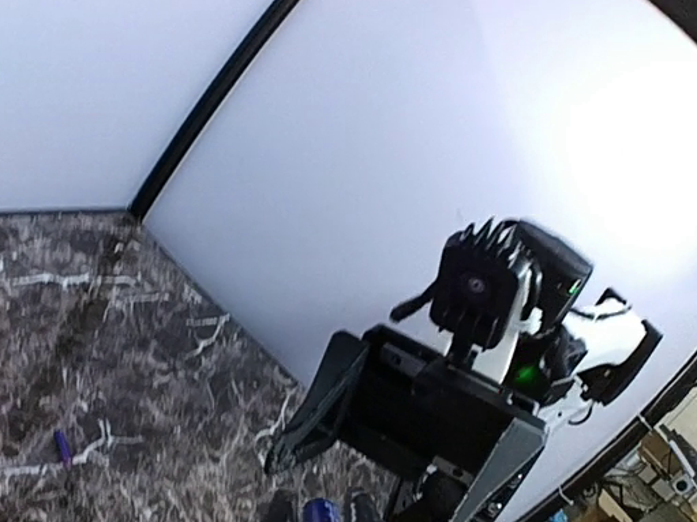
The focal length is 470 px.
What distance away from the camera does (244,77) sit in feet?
2.81

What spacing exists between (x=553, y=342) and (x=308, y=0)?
77.8 cm

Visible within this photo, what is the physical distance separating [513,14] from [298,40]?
1.324ft

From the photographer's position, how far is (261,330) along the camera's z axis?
2.920 feet

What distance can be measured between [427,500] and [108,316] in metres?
0.51

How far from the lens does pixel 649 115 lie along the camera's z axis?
2.201 feet

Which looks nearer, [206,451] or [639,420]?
[206,451]

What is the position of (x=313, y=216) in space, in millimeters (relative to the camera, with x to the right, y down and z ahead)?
(-64, -82, 845)

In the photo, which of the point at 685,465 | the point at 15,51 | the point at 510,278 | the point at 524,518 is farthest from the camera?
the point at 524,518

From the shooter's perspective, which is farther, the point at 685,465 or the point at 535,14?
the point at 535,14

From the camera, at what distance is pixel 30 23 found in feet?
1.38

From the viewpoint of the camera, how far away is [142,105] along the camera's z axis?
720 millimetres

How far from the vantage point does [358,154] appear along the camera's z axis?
81.4 cm

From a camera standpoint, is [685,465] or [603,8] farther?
[603,8]

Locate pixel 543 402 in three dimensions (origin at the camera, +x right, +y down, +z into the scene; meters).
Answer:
(0.148, 0.106, 0.322)

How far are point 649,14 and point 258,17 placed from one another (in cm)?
73.6

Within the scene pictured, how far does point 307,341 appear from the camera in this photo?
0.87 m

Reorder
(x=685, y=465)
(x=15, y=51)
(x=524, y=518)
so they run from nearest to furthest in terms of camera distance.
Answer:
(x=15, y=51) → (x=685, y=465) → (x=524, y=518)

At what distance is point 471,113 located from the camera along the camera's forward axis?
756mm

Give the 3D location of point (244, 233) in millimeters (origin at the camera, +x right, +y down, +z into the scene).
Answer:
(-198, -52, 881)

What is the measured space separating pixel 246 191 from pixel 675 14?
253.7 centimetres

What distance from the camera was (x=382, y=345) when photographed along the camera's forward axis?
0.809ft

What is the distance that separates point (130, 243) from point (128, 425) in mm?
403
